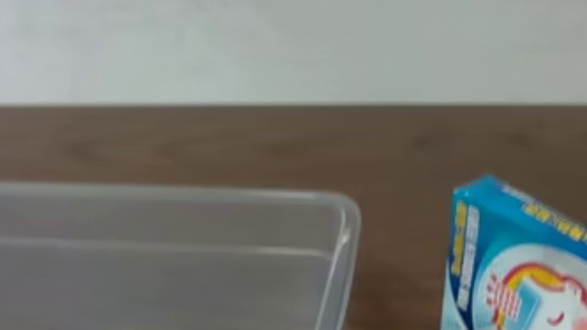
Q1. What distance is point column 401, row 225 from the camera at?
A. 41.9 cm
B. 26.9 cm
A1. A

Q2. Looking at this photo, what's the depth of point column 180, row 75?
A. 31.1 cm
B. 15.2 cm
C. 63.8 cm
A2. C

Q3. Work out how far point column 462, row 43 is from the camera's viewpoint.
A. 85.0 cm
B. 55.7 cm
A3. B

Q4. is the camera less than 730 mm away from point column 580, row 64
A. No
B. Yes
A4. B

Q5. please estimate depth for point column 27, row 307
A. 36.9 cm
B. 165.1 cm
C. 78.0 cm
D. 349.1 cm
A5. A

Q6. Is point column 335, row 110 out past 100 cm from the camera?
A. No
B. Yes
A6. A

